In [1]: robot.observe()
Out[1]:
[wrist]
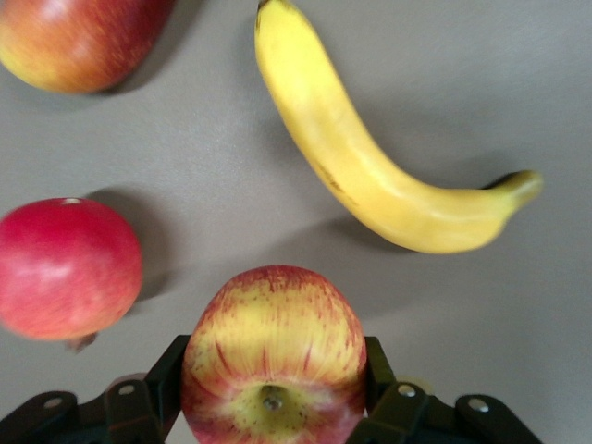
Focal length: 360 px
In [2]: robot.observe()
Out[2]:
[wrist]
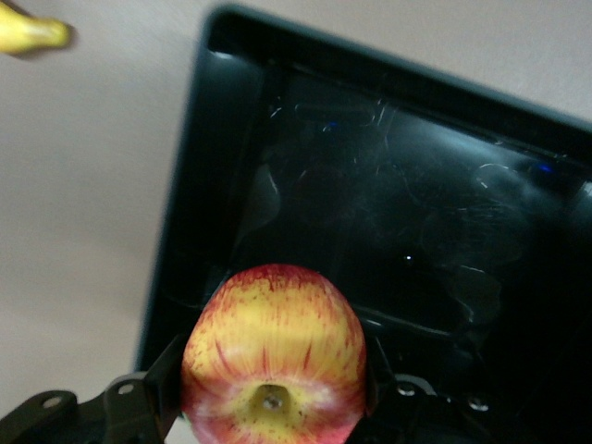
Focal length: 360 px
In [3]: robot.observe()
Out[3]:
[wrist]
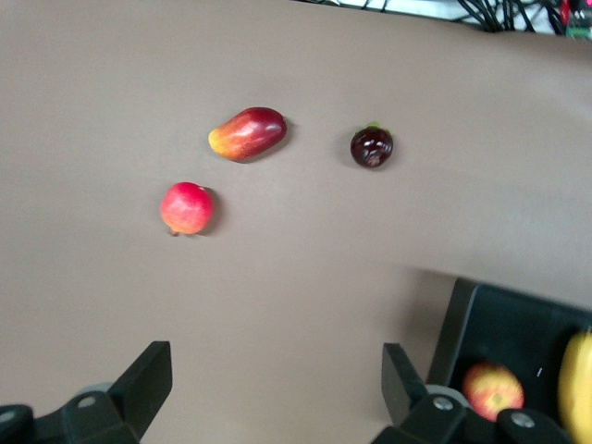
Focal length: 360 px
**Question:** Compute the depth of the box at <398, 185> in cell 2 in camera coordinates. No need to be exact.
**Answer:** The depth of the box at <398, 185> in cell 2 is 27 cm.

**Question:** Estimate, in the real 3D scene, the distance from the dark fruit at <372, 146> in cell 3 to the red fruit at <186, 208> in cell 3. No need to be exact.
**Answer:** Measured point to point, the dark fruit at <372, 146> in cell 3 and the red fruit at <186, 208> in cell 3 are 28 cm apart.

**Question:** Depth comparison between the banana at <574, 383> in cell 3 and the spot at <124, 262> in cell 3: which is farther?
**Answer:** Checking the banana at <574, 383> in cell 3 against the spot at <124, 262> in cell 3, the farther from the camera turns out to be the spot at <124, 262> in cell 3.

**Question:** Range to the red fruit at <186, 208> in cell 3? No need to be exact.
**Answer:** By my estimate, the red fruit at <186, 208> in cell 3 is 52 cm from the camera.

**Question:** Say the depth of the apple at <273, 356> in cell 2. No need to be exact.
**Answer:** From where the picture was taken, the apple at <273, 356> in cell 2 is about 12 cm away.

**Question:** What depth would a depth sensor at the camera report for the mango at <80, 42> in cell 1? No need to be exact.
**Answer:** The distance between the lens and the mango at <80, 42> in cell 1 is 17 cm.

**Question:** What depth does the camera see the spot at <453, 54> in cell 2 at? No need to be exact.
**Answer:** The spot at <453, 54> in cell 2 lies at roughly 24 cm from the camera.

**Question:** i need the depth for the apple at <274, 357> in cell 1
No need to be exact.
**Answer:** The distance from the camera to the apple at <274, 357> in cell 1 is 12 cm.

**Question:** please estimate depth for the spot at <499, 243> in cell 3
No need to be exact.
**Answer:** The range from the camera to the spot at <499, 243> in cell 3 is 53 cm.

